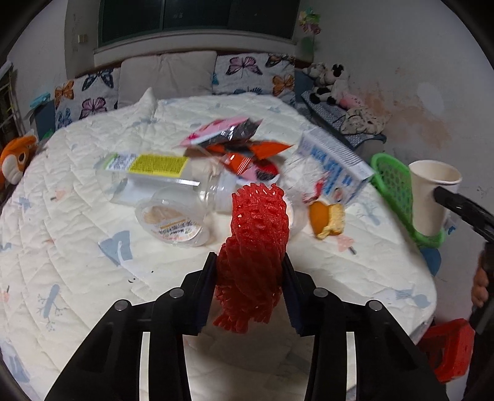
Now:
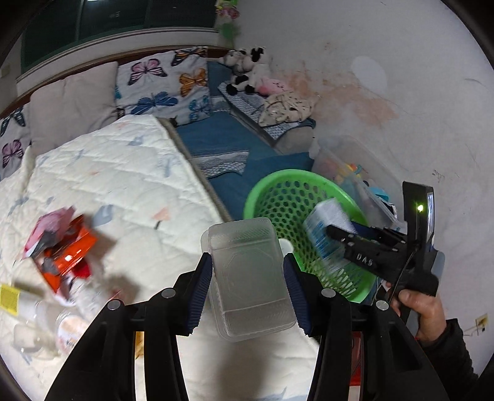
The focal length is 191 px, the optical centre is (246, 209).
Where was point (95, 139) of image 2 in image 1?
[229, 99]
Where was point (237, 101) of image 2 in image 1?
[319, 109]
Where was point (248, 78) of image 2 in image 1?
[330, 90]
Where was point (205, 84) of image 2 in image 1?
[292, 89]
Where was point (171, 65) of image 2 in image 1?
[266, 66]
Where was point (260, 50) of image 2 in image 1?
[340, 67]
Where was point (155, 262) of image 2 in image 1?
hidden
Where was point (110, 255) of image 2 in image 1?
[285, 167]
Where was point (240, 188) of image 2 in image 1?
hidden
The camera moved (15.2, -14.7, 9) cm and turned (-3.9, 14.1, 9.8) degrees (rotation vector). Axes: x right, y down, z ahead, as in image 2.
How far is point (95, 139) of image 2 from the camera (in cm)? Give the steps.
In image 1: (229, 99)
Lens distortion: too large to triangulate
Depth ≈ 32.5 cm
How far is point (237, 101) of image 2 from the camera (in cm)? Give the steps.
In image 1: (319, 109)
Lens distortion: too large to triangulate
Depth ≈ 104.3 cm
